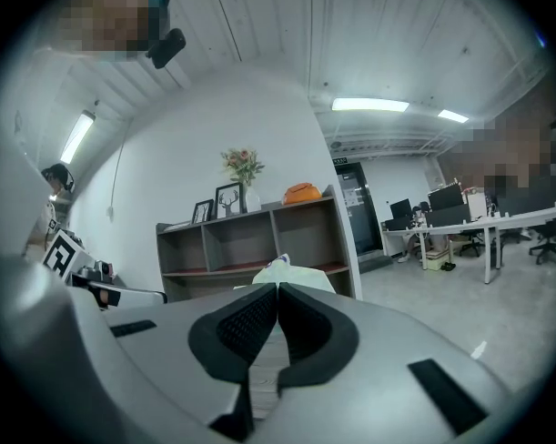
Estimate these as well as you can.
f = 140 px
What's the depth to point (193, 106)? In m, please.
roughly 0.842 m

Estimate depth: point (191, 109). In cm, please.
roughly 84.0 cm

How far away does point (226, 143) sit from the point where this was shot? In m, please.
roughly 0.747 m

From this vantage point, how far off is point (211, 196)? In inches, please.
roughly 28.3 in

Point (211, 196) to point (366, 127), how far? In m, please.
roughly 3.091 m

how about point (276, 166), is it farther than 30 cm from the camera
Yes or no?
yes

